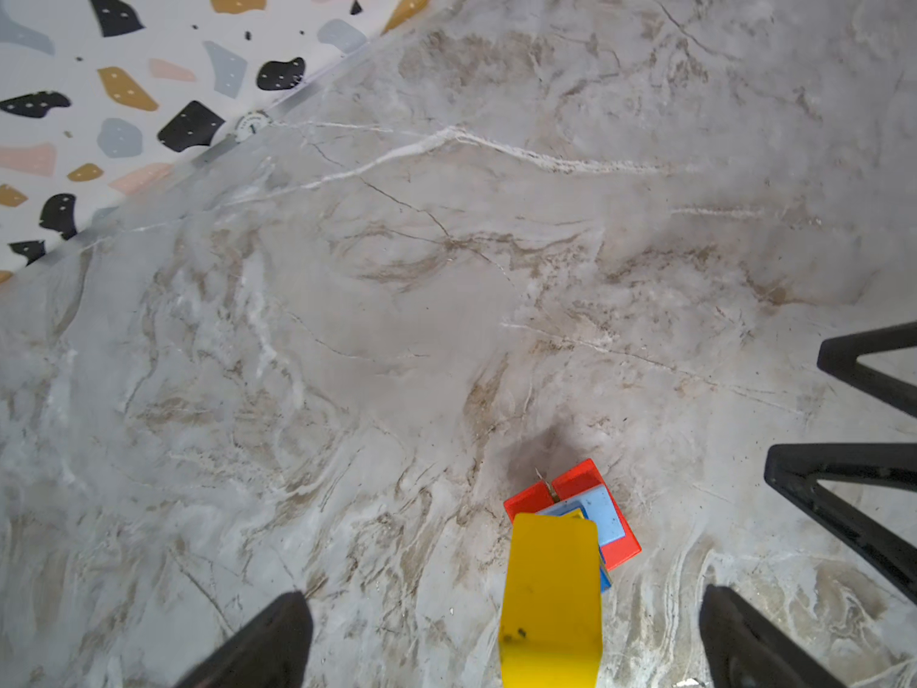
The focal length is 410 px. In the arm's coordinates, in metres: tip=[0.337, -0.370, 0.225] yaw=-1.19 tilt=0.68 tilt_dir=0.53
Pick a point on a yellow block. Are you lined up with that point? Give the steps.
Yellow block: at (549, 621)
Spot straight below the gripper: (518, 583)
Error right in the picture ≈ 0.010 m
Error up in the picture ≈ -0.009 m
Picture right, in the arm's axes = (cos(yaw), sin(yaw)) = (cos(-1.19), sin(-1.19)) = (0.372, -0.928)
Picture up, in the arm's axes = (-sin(yaw), cos(yaw)) = (0.928, 0.372)
Move = error right × picture right + error up × picture up = 0.010 × (0.372, -0.928) + (-0.009) × (0.928, 0.372) = (-0.005, -0.013) m
Goal = tip + move = (0.337, -0.370) + (-0.005, -0.013) = (0.332, -0.383) m
Distance to move = √((-0.005)² + (-0.013)²) = 0.014 m
Lined up (within 0.02 m)? 0.014 < 0.02, so yes
